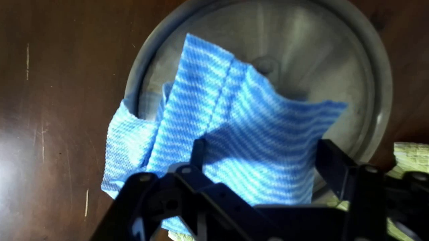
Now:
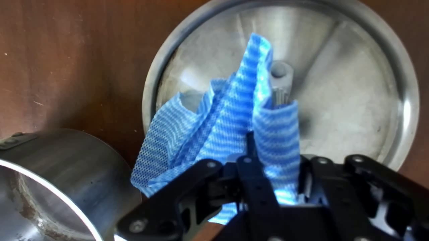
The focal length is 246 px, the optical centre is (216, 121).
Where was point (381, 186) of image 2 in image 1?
on the gripper
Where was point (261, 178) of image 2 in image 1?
on the gripper
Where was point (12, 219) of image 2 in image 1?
hidden
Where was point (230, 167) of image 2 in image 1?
on the gripper
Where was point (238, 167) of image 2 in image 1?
on the gripper
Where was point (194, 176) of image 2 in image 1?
on the gripper
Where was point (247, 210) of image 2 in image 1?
on the gripper
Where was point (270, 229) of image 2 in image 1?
on the gripper
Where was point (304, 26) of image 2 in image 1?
out of view
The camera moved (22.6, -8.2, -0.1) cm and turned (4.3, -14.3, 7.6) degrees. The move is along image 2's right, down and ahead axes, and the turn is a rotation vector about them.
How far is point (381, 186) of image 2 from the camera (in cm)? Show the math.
Match in image 1: it moves with the camera, so can't triangulate
Estimated depth ≈ 10.5 cm
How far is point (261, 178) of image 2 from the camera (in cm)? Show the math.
Match in image 1: it moves with the camera, so can't triangulate
Estimated depth ≈ 10.4 cm
